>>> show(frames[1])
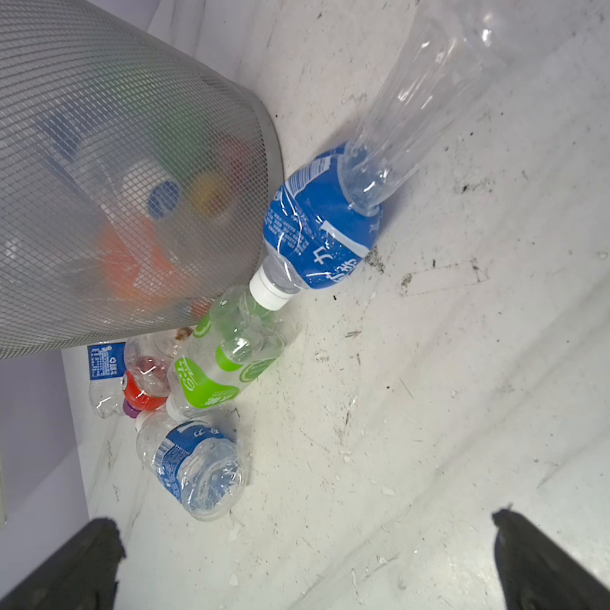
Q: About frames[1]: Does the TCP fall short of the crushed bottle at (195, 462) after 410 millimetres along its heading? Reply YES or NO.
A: NO.
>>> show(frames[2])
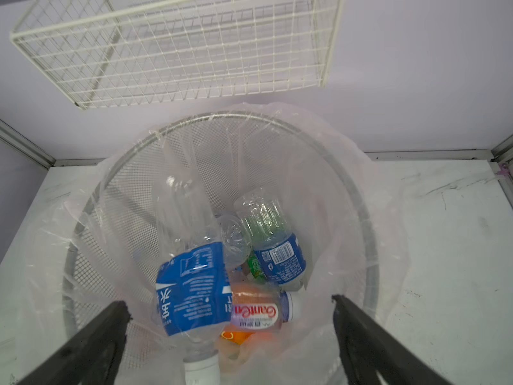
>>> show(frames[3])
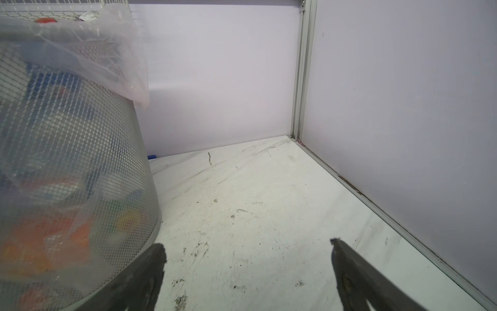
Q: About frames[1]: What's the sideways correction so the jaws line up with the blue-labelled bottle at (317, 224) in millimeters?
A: Estimate: 12 millimetres to the right.
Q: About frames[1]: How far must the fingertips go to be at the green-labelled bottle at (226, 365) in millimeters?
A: The gap is 208 millimetres.
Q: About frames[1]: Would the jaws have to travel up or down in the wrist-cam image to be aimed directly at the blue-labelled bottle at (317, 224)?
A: Nudge it up.
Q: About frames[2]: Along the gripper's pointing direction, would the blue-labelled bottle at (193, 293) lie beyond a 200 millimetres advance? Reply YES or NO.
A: NO.
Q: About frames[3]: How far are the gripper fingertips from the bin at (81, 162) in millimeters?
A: Around 183 millimetres, I'd say.
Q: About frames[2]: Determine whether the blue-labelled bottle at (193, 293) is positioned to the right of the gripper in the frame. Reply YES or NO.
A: NO.
